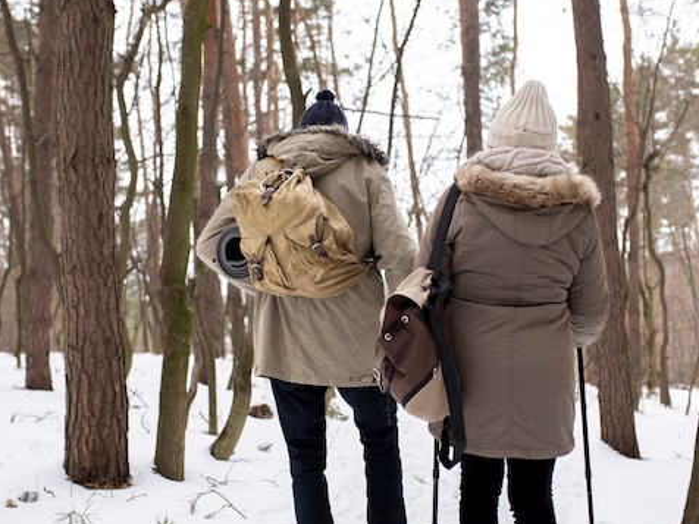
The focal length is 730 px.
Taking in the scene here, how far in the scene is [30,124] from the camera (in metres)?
6.06

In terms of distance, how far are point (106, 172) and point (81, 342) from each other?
941 mm

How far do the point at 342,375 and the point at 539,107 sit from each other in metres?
1.26

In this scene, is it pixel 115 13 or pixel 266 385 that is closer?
pixel 115 13

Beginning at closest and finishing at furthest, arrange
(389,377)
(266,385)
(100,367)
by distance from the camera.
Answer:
(389,377)
(100,367)
(266,385)

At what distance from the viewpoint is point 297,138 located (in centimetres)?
307

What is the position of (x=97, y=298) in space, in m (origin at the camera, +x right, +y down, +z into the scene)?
(-1.37, 0.20, 3.92)

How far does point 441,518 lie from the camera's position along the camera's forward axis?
451 cm

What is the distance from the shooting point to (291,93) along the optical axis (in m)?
4.98

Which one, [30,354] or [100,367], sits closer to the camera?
[100,367]

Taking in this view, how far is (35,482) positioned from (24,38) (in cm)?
1304

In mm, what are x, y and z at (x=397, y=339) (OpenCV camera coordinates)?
(163, 268, 2536)

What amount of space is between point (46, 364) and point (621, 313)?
548cm

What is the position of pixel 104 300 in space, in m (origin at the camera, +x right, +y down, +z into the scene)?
(-1.33, 0.21, 3.94)

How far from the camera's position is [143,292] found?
21427 mm

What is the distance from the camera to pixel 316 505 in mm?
3029

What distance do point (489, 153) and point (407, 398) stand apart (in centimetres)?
94

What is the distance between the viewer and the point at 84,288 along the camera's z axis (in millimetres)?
3907

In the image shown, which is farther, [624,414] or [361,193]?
[624,414]

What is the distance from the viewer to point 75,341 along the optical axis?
3.89 metres

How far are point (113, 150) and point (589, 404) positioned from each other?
8.14 meters

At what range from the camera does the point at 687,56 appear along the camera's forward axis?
61.9 feet

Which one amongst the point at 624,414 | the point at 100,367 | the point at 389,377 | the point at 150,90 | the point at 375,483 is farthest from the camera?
the point at 150,90
